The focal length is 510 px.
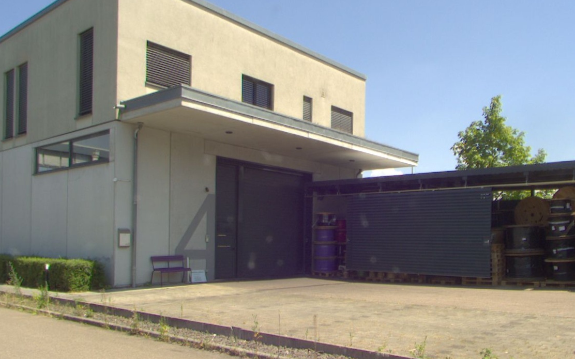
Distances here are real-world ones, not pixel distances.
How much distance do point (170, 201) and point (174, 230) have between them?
2.89 feet

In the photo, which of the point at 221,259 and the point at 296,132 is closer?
the point at 296,132

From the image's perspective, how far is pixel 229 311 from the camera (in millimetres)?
10088

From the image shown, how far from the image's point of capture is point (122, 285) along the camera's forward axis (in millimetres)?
15015

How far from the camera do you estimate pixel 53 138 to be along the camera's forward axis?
723 inches

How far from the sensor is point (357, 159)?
2067 cm

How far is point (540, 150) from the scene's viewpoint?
2353cm

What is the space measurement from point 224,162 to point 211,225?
233 centimetres

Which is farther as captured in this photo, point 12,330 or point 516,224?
point 516,224

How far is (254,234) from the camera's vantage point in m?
19.4

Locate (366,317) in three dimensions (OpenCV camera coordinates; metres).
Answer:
(1.50, 2.49, 9.28)

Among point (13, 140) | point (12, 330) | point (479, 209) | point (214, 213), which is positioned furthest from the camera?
point (13, 140)

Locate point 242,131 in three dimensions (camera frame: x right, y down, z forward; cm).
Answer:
(-137, -141, 1618)

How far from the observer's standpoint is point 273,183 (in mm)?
20337

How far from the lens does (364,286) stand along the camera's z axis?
52.5 feet

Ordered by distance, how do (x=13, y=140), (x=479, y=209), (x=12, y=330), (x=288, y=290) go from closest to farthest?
1. (x=12, y=330)
2. (x=288, y=290)
3. (x=479, y=209)
4. (x=13, y=140)

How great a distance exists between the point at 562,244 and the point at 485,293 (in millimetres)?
3103

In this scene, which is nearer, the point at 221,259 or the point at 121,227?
the point at 121,227

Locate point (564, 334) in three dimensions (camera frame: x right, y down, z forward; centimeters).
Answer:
(431, 230, 744)

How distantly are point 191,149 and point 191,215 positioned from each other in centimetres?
208

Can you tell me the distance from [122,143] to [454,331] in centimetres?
1119

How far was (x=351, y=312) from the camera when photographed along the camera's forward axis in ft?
32.3

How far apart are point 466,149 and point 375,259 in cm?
982
